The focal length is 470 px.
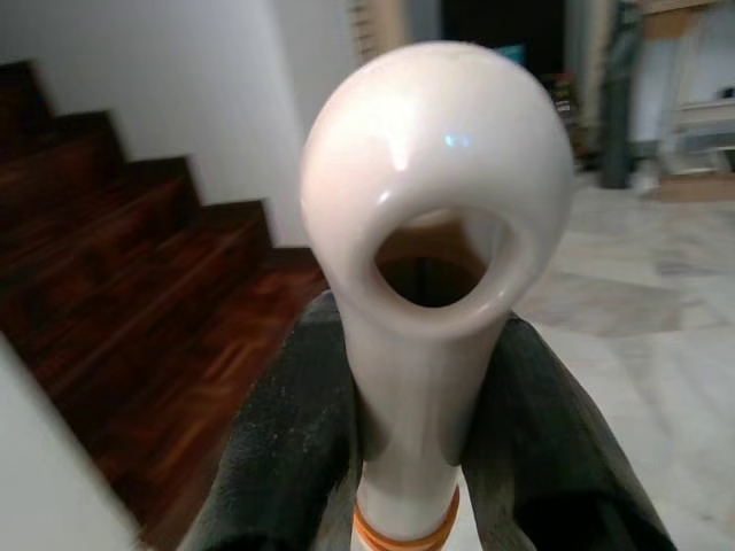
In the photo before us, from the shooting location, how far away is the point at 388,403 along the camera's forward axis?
66 millimetres

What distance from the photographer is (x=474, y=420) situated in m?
0.076

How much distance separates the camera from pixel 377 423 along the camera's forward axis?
7.0 cm

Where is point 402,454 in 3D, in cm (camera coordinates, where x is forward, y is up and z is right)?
(7.4, -2.9, 0.5)

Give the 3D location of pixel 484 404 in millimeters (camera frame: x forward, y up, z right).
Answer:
(74, -21, 18)

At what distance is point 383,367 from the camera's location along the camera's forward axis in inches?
2.43

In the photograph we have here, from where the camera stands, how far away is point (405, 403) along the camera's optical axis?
0.065 m

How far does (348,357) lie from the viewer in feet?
0.218

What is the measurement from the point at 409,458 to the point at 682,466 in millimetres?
988

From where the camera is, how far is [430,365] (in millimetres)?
60

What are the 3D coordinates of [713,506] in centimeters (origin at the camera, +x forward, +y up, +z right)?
(78.7, -39.4, 57.6)

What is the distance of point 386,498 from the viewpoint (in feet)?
0.284

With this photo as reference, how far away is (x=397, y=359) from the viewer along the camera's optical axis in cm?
6.0
